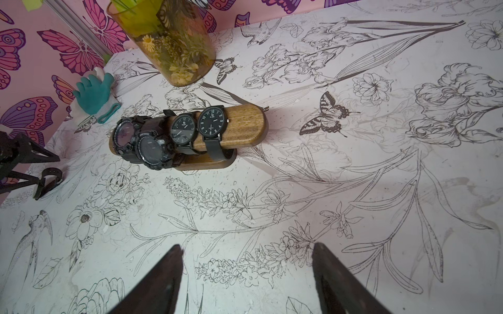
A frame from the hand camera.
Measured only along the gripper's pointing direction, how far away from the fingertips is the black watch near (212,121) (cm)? 15.7
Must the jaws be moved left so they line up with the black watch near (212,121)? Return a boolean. True
